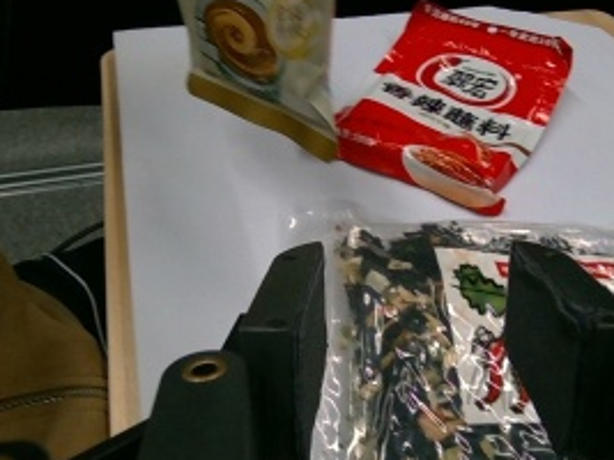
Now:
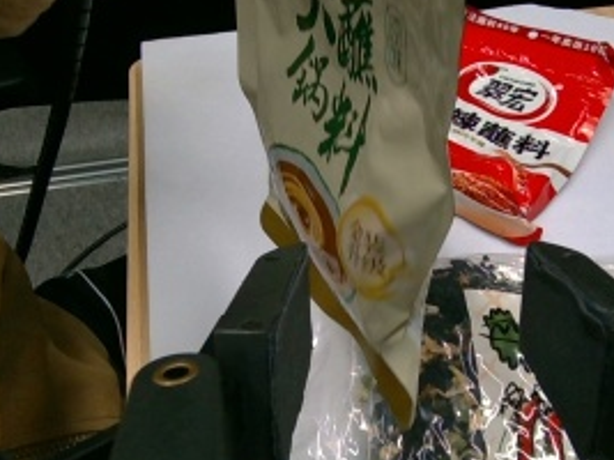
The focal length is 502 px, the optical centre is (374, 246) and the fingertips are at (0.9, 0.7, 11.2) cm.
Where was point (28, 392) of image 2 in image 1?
[11, 348]
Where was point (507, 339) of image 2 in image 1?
[475, 289]
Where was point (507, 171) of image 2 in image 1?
[471, 149]
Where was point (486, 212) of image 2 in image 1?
[453, 184]
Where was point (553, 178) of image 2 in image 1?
[514, 155]
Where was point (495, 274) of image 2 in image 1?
[463, 236]
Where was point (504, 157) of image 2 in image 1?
[469, 137]
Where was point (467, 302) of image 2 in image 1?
[438, 258]
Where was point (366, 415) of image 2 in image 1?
[347, 360]
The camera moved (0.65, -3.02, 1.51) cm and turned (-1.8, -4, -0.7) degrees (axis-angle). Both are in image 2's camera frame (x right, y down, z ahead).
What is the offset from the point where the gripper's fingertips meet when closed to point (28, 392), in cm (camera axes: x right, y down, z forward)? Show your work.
Same point in image 1: (11, 348)
Lens distortion: small
Without the rotation = (11, 348) rotated by (1.8, 4, 0.7) degrees = (63, 323)
Shift in y = 323 - 392 = -69 px
Pixels from centre = 323 - 246 = 77 px
Depth = (focal length × move down - pixels from centre × move ahead) / shift = (502 × (-3.02) - 77 × 1.51) / (-69) = (-1516.04 - 116.27) / (-69) = -1632.31 / (-69) = 23.7 cm
Right of the camera ≈ -16.5 cm
Down from the camera ≈ 7.0 cm
From the fingertips = (right, down, depth) - fingertips = (-16.5, 7.0, 23.7) - (0.9, 0.7, 11.2) = (-17.4, 6.3, 12.5) cm
Would closing now pinch that exact spot? no
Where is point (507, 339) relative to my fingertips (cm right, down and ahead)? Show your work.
Same point in image 1: (475, 289)
Lens distortion: small
Without the rotation = (475, 289) rotated by (1.8, 4, 0.7) degrees = (511, 275)
Shift in y = 275 - 339 = -64 px
Pixels from centre = 275 - 246 = 29 px
Depth = (focal length × move down - pixels from centre × move ahead) / shift = (502 × (-3.02) - 29 × 1.51) / (-64) = (-1516.04 - 43.79) / (-64) = -1559.83 / (-64) = 24.4 cm
Right of the camera = (x - centre x) × depth / focal length = (507 - 374) × 24.4 / 502 = 6.5 cm
Down from the camera = (y - centre y) × depth / focal length = (339 - 246) × 24.4 / 502 = 4.5 cm
From the fingertips = (right, down, depth) - fingertips = (6.5, 4.5, 24.4) - (0.9, 0.7, 11.2) = (5.6, 3.8, 13.2) cm
Would closing now pinch that exact spot? no
